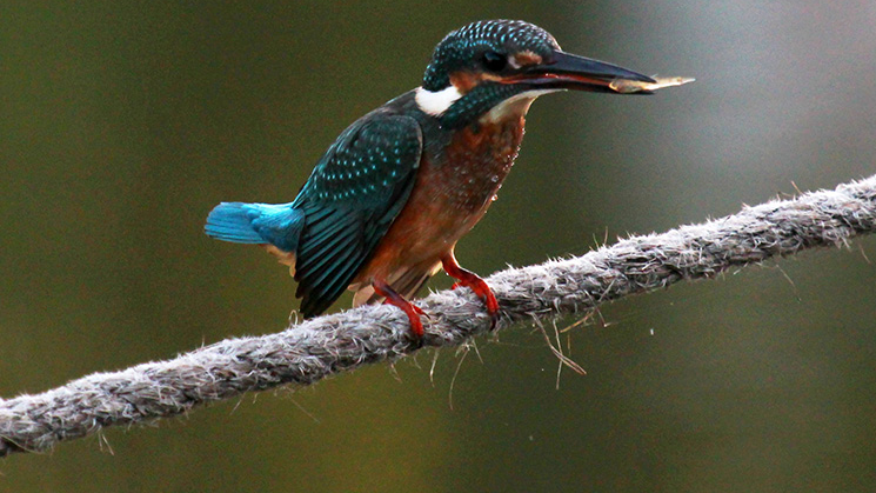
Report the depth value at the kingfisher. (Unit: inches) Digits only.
18.3
